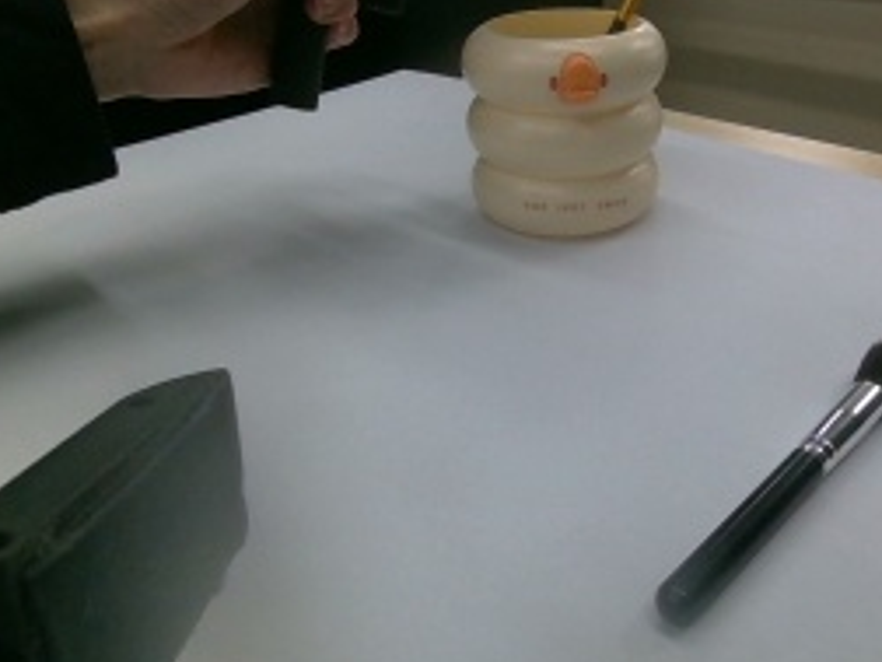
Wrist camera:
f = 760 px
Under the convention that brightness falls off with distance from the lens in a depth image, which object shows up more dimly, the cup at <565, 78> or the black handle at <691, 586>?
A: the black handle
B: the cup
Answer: B
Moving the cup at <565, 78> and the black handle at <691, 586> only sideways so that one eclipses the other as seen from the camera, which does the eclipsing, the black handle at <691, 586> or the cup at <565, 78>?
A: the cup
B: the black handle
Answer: B
